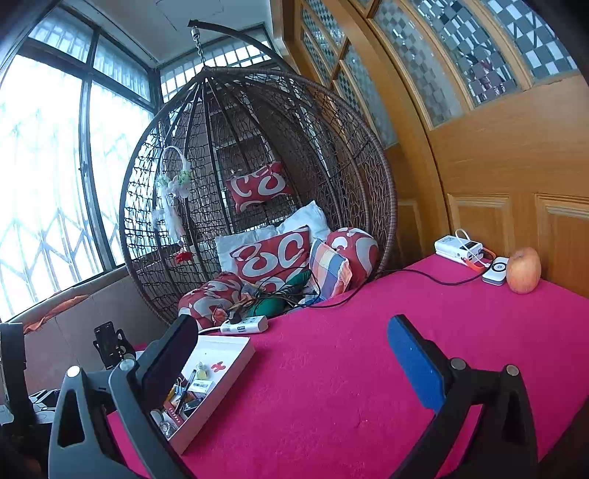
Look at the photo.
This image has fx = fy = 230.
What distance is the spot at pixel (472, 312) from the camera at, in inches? About 12.0 inches from the camera.
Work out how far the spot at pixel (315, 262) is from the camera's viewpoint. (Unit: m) It's roughly 0.825 meters from the lens.
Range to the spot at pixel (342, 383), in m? 0.305 meters.
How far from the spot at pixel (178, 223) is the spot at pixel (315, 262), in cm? Just about 54.0 centimeters.
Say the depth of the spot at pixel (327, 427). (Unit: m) I'd say 0.231 meters.
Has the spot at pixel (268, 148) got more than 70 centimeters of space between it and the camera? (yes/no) yes
